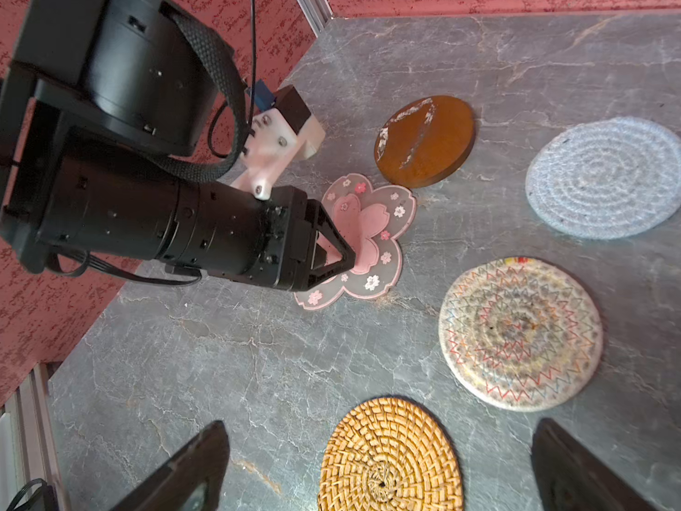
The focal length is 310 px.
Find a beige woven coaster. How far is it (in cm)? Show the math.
Location: (520, 332)
Edge pixels: (521, 256), (521, 412)
Apparent size = 412 - 256 = 156 px
True size: about 10.4 cm
Depth = focal length * true size / apparent size = 310 * 10.4 / 156 = 20.7 cm
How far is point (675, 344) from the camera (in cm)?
18.9
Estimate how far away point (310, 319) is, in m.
0.307
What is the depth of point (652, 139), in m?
0.238
